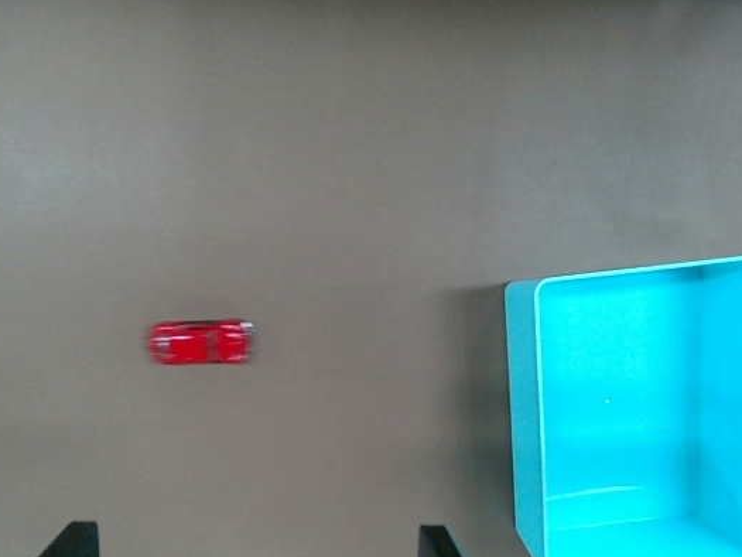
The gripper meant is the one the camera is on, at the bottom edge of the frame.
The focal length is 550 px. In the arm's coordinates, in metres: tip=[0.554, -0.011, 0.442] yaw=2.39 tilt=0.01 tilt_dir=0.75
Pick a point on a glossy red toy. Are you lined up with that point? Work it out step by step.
Glossy red toy: at (175, 342)
Where the gripper would land: (287, 339)
Error right in the image ≈ -0.118 m
Error up in the image ≈ 0.000 m
Image right, in the arm's axes = (cos(yaw), sin(yaw)) = (cos(2.39), sin(2.39)) = (-0.731, 0.683)
Image up, in the arm's axes = (-sin(yaw), cos(yaw)) = (-0.683, -0.731)
Move = error right · image right + error up · image up = -0.118 · (-0.731, 0.683) + 0.000 · (-0.683, -0.731) = (0.086, -0.081) m
Target = tip + move = (0.554, -0.011) + (0.086, -0.081) = (0.640, -0.092) m
Distance to move = √(0.086² + (-0.081)²) = 0.118 m
Lined up (within 0.02 m)? 0.118 ≥ 0.02, so no
